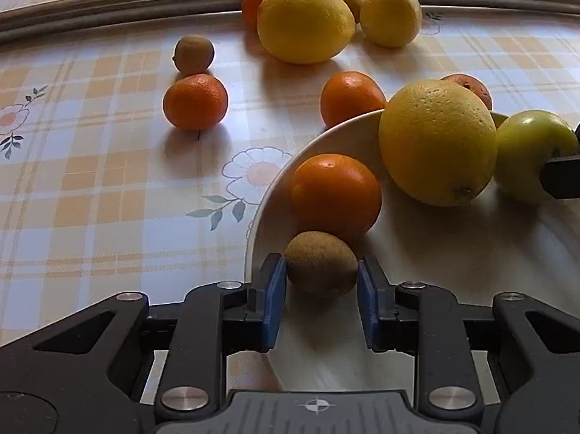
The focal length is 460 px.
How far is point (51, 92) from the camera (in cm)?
26.7
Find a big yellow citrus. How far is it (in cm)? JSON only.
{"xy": [439, 143], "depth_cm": 18.5}
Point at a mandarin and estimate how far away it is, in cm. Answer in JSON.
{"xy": [336, 197], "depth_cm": 17.7}
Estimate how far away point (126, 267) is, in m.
0.184
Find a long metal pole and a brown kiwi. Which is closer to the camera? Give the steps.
Long metal pole: pixel (85, 16), depth ~ 31.4 cm
Brown kiwi: pixel (321, 264), depth ~ 15.1 cm
Compare the depths: 15.1 < 31.4
Closer to the camera: brown kiwi
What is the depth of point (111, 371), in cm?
6.5
